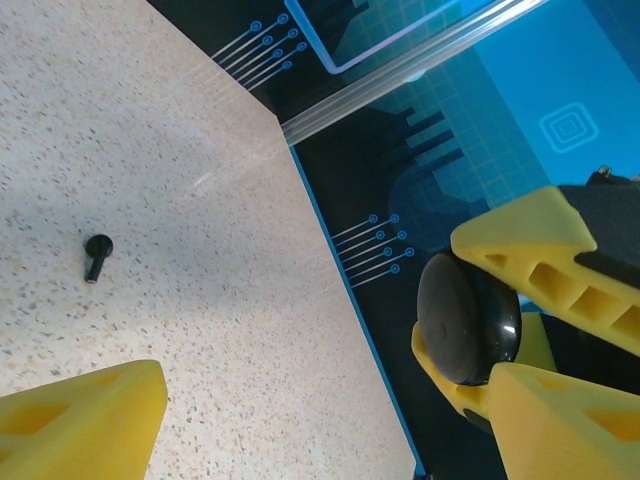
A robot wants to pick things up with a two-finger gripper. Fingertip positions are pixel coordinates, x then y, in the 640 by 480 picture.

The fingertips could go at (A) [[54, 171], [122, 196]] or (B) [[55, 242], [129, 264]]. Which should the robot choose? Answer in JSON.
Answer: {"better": "B", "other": "misses"}

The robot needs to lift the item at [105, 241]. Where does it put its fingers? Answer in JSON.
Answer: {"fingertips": [[60, 249], [126, 264]]}

